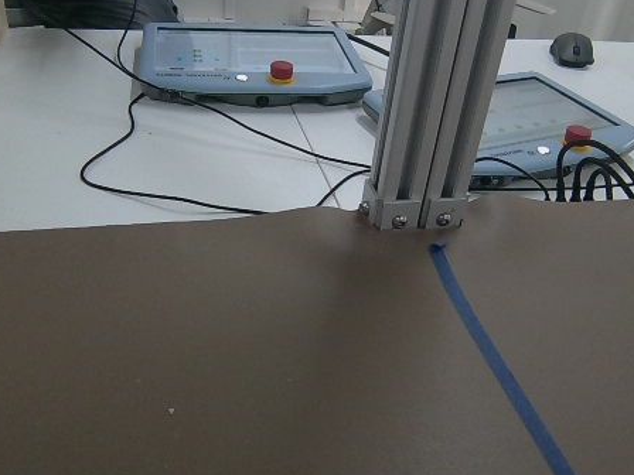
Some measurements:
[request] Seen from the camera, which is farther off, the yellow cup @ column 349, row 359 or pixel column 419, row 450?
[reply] There isn't a yellow cup in this view.
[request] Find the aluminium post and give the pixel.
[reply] column 436, row 62
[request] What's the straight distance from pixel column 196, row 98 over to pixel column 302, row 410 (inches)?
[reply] approx 22.7in
